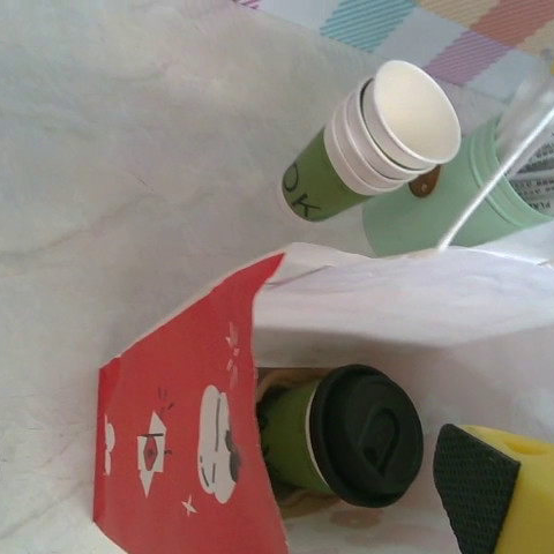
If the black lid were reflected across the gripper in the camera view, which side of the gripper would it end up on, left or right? left
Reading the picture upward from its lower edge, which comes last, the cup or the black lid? the cup
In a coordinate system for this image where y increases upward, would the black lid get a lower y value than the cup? yes
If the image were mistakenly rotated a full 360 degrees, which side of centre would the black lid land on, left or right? right
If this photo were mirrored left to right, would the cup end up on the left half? yes
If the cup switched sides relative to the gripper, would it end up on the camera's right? no
